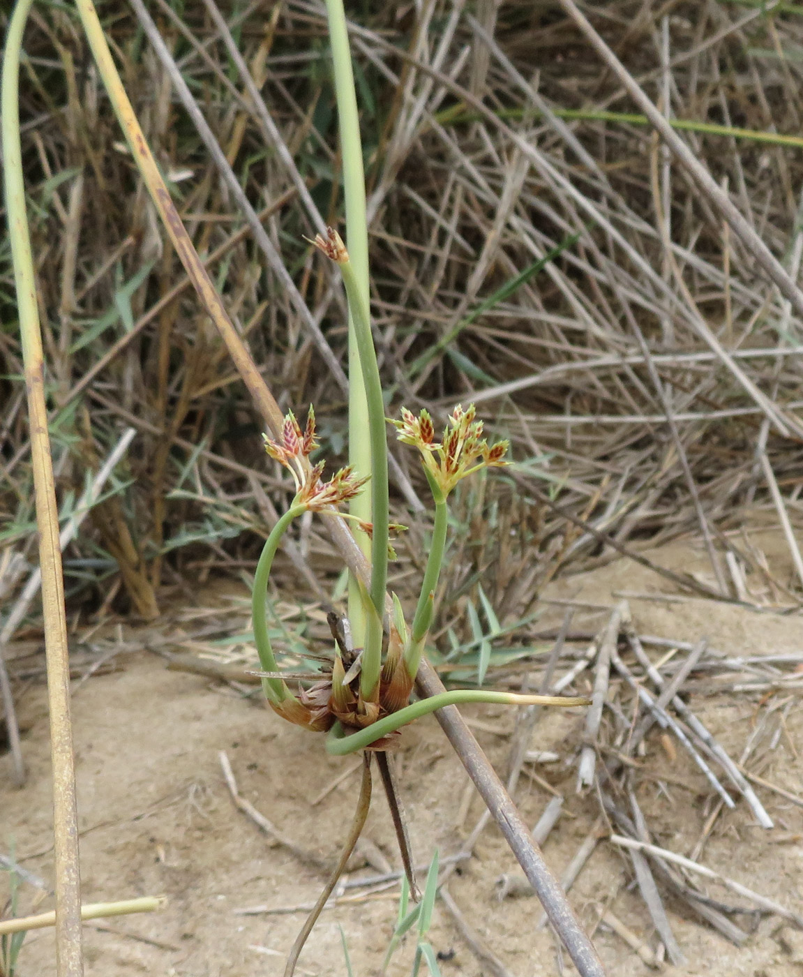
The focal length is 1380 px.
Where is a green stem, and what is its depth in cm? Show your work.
Position in the image: (378, 474)
Edges: (351, 263), (370, 693)
Apparent size = sqrt((370 - 351)^2 + (693 - 263)^2) = 430 px
Actual size ≈ 8.7 cm
Distance from the camera = focal length * actual size / apparent size = 1380 * 8.7 / 430 = 27.9 cm
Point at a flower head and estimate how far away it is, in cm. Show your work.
Position in the image: (451, 446)
Edges: (392, 422), (506, 463)
Apparent size = sqrt((506 - 392)^2 + (463 - 422)^2) = 121 px
Actual size ≈ 2.6 cm
Distance from the camera = focal length * actual size / apparent size = 1380 * 2.6 / 121 = 29.7 cm
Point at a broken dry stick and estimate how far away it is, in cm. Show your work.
Position in the image: (704, 737)
Edges: (628, 633), (771, 827)
Apparent size = sqrt((771 - 628)^2 + (827 - 633)^2) = 241 px
Actual size ≈ 8.1 cm
Distance from the camera = focal length * actual size / apparent size = 1380 * 8.1 / 241 = 46.4 cm
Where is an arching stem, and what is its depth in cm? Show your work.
Position in the image: (426, 708)
Edges: (326, 737), (588, 698)
Apparent size = sqrt((588 - 326)^2 + (737 - 698)^2) = 265 px
Actual size ≈ 5.7 cm
Distance from the camera = focal length * actual size / apparent size = 1380 * 5.7 / 265 = 29.7 cm
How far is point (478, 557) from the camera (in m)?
0.520
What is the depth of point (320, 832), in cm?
47.1
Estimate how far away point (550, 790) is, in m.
0.470
